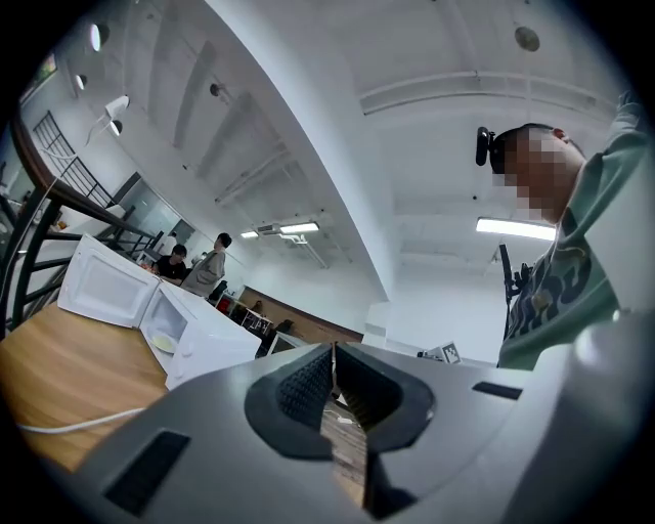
Depth to the microwave at column 205, row 334, please.
(a) 0.22 m (b) 0.33 m (c) 0.10 m (d) 0.14 m
b
Can you estimate how far the microwave at column 205, row 334 is from the spot at pixel column 291, row 300?
(a) 4.17 m (b) 7.77 m (c) 2.24 m (d) 14.48 m
a
Say the depth of the spot at pixel column 291, row 300.
(a) 7.45 m (b) 4.34 m (c) 1.48 m (d) 2.53 m
b
What depth would a depth sensor at the camera report for the spot at pixel column 381, row 217?
(a) 4.01 m (b) 2.06 m
b
